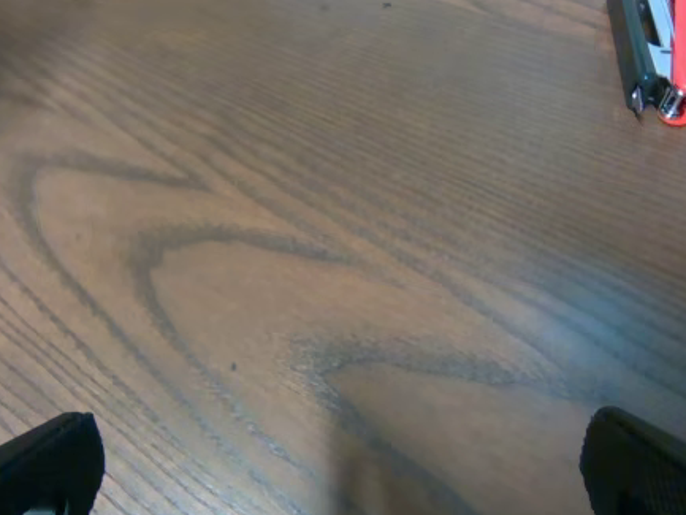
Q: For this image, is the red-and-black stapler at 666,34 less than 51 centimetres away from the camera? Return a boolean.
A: True
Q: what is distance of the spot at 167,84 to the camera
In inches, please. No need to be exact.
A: 11 inches
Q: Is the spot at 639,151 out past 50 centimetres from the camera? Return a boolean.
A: False
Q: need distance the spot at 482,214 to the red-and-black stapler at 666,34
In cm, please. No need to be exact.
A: 13 centimetres
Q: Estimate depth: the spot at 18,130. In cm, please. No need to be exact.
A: 28 centimetres
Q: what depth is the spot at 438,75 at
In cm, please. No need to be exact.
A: 27 centimetres
